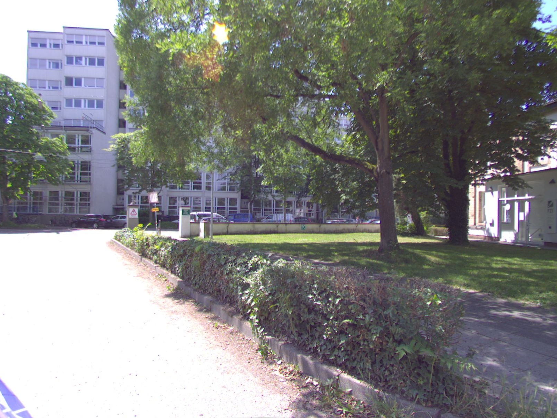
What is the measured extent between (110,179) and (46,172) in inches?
599

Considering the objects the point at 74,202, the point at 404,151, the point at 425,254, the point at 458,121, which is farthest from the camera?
the point at 74,202

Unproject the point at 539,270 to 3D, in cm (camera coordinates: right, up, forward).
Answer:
(600, -137, 821)

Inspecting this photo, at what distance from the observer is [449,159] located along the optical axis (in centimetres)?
1730

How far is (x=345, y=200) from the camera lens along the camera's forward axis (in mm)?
14922

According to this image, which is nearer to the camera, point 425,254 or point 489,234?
point 425,254

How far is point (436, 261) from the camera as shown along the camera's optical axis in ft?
32.0

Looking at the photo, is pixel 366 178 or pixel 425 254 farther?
pixel 366 178

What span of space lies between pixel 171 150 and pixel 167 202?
4581 cm

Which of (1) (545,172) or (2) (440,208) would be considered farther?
(1) (545,172)

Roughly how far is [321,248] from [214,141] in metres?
7.23

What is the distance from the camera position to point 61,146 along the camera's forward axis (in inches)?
1334

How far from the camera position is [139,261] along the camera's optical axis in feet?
33.8

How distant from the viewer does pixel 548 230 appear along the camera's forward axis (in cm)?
1760

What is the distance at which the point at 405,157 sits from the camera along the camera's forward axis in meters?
15.5

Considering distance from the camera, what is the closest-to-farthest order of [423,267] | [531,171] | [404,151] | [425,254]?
[423,267] → [425,254] → [404,151] → [531,171]

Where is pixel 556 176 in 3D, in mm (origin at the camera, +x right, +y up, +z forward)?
(13468, 1526, 17352)

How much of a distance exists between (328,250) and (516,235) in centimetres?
1373

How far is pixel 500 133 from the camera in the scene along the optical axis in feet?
45.0

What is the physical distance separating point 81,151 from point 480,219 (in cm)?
4373

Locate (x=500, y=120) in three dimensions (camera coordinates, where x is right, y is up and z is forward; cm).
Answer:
(846, 329, 1356)

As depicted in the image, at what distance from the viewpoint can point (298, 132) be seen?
12.9m

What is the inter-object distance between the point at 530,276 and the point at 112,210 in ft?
166
